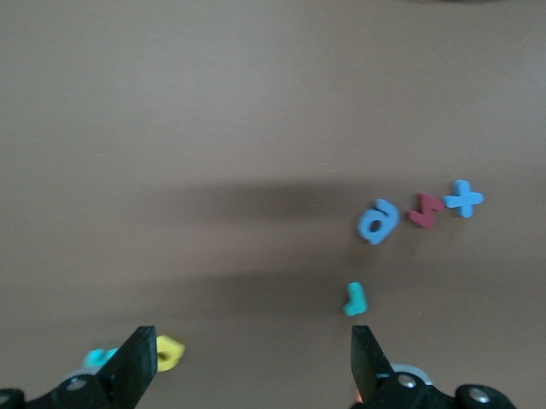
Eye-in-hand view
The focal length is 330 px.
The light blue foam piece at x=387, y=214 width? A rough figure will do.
About 0.03 m.
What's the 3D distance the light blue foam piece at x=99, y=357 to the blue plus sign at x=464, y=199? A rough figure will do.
About 0.32 m.
